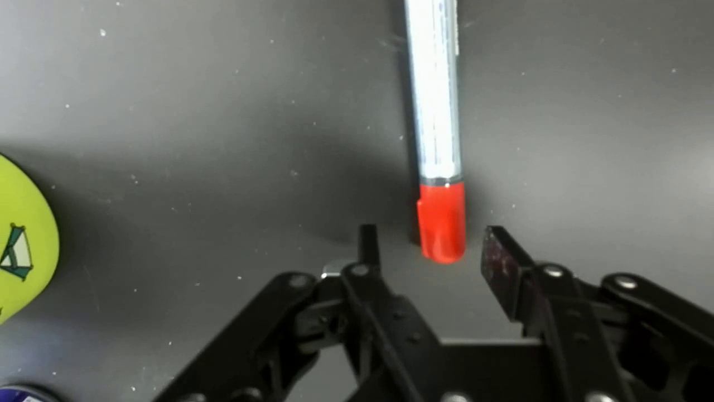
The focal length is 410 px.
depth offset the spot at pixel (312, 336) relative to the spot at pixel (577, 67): -2 inches
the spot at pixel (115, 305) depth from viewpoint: 8 inches
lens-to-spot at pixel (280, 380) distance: 4 inches
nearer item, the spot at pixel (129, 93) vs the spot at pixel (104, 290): the spot at pixel (129, 93)
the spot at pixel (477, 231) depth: 7 inches
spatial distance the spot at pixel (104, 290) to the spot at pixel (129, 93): 4 inches
